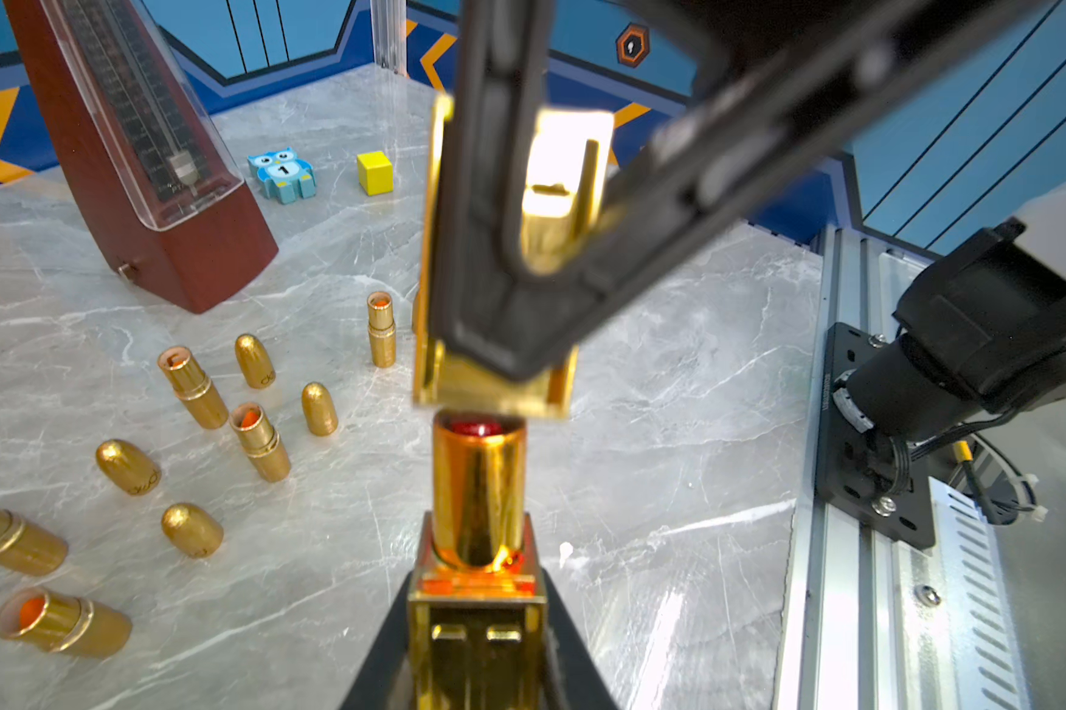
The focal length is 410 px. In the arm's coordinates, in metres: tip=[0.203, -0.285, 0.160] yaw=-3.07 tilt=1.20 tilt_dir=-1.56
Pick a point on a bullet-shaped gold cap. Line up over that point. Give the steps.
Bullet-shaped gold cap: at (254, 360)
Spot straight below the gripper: (479, 587)
Offset right in the picture: about -0.133 m
Offset up in the picture: about 0.154 m
Picture right, in the arm's axes = (cos(yaw), sin(yaw)) = (cos(-3.07), sin(-3.07)) = (-0.997, -0.072)
Picture up, in the arm's axes = (-sin(yaw), cos(yaw)) = (0.072, -0.997)
Move = offset right * picture right + offset up * picture up = -0.133 * (-0.997, -0.072) + 0.154 * (0.072, -0.997) = (0.144, -0.144) m
Target = tip + move = (0.203, -0.285) + (0.144, -0.144) = (0.347, -0.429) m
Length of the move = sqrt(0.144^2 + (-0.144)^2) = 0.204 m
Lined up before the move (within 0.02 m)? 0.204 >= 0.02, so no
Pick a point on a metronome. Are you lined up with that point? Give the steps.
Metronome: at (165, 201)
Spot straight below the gripper: (479, 587)
Offset right in the picture: about -0.204 m
Offset up in the picture: about 0.233 m
Picture right, in the arm's axes = (cos(yaw), sin(yaw)) = (cos(-3.07), sin(-3.07)) = (-0.997, -0.072)
Picture up, in the arm's axes = (-sin(yaw), cos(yaw)) = (0.072, -0.997)
Move = offset right * picture right + offset up * picture up = -0.204 * (-0.997, -0.072) + 0.233 * (0.072, -0.997) = (0.220, -0.218) m
Target = tip + move = (0.203, -0.285) + (0.220, -0.218) = (0.423, -0.503) m
Length of the move = sqrt(0.220^2 + (-0.218)^2) = 0.310 m
Lined up (within 0.02 m)? 0.310 >= 0.02, so no
